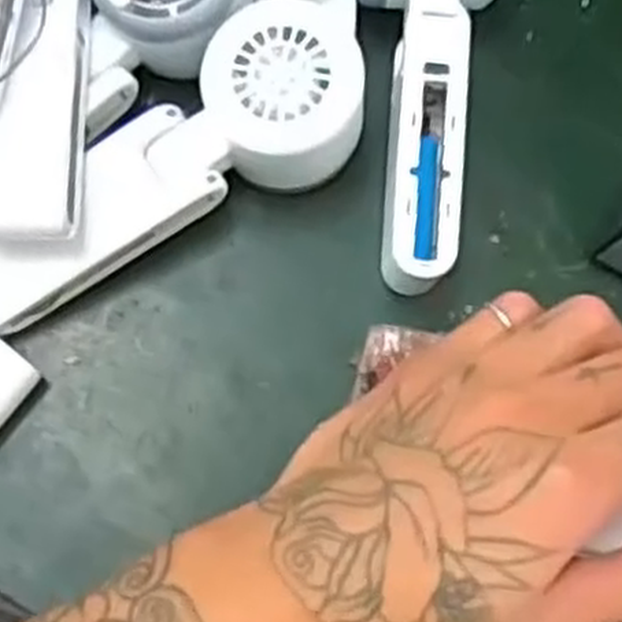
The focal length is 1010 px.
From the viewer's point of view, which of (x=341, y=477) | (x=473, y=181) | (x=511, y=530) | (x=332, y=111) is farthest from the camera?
(x=473, y=181)

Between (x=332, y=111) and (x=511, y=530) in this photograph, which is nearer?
(x=511, y=530)

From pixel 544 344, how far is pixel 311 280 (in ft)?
0.361

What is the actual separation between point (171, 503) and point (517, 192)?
18.5 centimetres

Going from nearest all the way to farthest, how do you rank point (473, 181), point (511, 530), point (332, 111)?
1. point (511, 530)
2. point (332, 111)
3. point (473, 181)

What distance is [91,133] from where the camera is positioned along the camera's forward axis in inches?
15.30

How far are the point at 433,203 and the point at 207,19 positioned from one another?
106 millimetres

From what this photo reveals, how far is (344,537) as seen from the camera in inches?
11.52

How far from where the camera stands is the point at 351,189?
0.407 meters

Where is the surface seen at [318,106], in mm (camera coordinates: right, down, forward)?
(2, -72, 363)

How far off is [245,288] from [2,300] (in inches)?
3.71

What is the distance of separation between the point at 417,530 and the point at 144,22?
0.207 m

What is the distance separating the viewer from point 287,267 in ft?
1.320

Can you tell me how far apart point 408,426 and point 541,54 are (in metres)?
0.199

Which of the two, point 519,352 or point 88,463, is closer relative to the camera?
point 519,352

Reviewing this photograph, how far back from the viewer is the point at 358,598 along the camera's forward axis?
11.39 inches

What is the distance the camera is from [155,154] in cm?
37.8

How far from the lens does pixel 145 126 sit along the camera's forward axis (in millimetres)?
378

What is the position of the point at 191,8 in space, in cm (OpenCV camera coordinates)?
(-4.3, -10.8, 37.0)

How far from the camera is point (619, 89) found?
430 millimetres

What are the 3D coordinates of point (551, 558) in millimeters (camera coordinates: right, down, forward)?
(67, 69, 284)

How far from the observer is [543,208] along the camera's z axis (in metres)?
0.416

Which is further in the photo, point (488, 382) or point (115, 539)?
point (115, 539)
